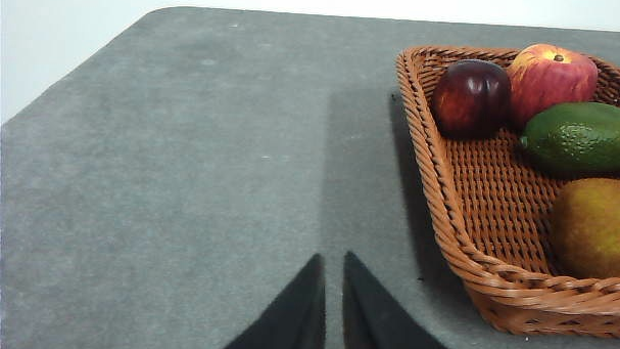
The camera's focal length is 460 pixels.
> Tell me the sideways offset of the dull brown-orange oval fruit seen at (605, 229) relative to the end effector.
a. 13.9 centimeters to the left
b. 13.9 centimeters to the right
b.
> How far must the fingertips go to be at the basket seen at (490, 217)?
a. 21.7 centimeters
b. 37.1 centimeters
a.
> Advance the TCP 20 centimeters along its approach direction: would it remain short of the dull brown-orange oval fruit seen at (605, 229)?
a. No
b. Yes
a.
